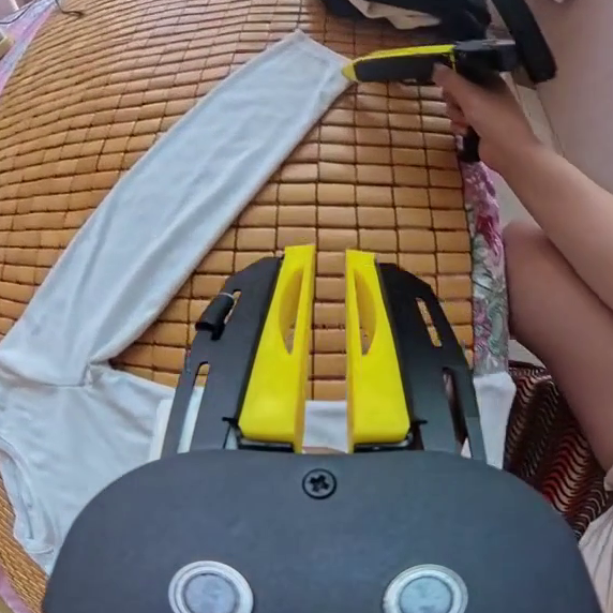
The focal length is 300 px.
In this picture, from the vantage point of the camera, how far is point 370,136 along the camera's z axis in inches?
10.57

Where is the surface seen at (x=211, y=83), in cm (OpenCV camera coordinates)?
(-11.8, -25.3, 27.9)

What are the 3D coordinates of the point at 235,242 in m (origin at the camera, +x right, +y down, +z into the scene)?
(-0.066, -0.056, 0.268)

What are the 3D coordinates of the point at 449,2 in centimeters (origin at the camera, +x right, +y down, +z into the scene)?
(16.5, -34.8, 20.5)

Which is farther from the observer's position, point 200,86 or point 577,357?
point 200,86

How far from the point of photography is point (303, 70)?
0.27m

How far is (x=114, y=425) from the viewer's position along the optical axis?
9.95 inches

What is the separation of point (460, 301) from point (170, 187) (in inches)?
11.99

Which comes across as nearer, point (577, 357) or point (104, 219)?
point (577, 357)

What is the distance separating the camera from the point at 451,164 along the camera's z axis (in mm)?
264

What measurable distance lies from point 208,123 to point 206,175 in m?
0.06

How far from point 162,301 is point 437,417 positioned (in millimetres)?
258

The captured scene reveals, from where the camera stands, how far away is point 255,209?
0.27m

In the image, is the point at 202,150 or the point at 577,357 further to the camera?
the point at 202,150

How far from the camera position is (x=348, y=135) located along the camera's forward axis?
0.27 metres

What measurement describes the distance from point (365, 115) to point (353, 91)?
0.04 metres

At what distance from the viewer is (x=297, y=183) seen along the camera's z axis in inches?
10.61

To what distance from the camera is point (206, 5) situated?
290mm

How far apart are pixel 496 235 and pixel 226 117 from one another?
0.32 m

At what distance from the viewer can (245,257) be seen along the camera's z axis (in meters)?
0.27

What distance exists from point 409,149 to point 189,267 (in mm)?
248
